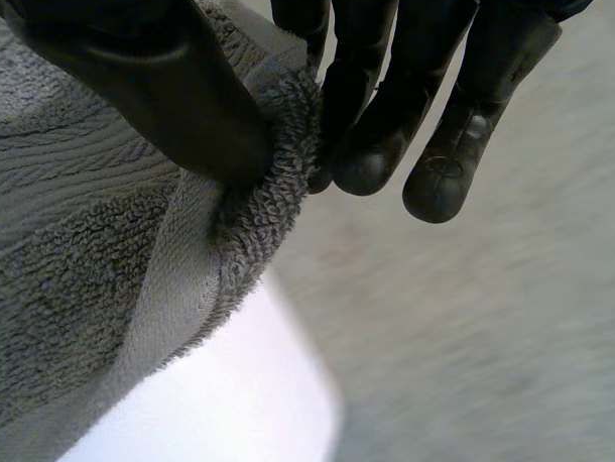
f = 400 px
What's the range from the camera to the point at (379, 335)? Answer in a sentence.
Answer: Relative to the camera, the point at (379, 335) sits at a depth of 0.606 m.
The point at (321, 305) is it farther from camera than the point at (570, 257)? Yes or no?
Answer: yes
How far does the camera sit from the point at (376, 344)? Answer in a sentence.
Answer: The point at (376, 344) appears at a camera distance of 0.610 m.
